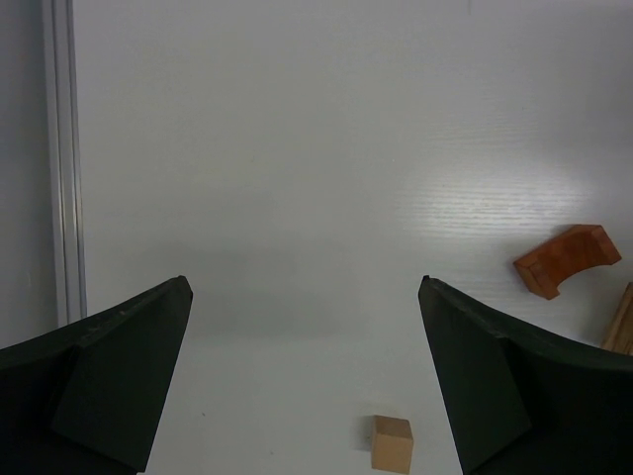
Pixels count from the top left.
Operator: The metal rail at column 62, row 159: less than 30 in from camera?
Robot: Yep.
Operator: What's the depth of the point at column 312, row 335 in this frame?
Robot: Approximately 12.9 in.
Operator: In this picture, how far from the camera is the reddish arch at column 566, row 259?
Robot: Approximately 11.4 in.
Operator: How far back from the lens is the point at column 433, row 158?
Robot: Approximately 12.2 in.
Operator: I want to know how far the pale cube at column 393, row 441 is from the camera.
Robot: Approximately 11.7 in.
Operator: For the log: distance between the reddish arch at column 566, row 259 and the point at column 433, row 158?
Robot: Approximately 4.9 in.
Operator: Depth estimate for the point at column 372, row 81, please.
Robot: Approximately 12.2 in.
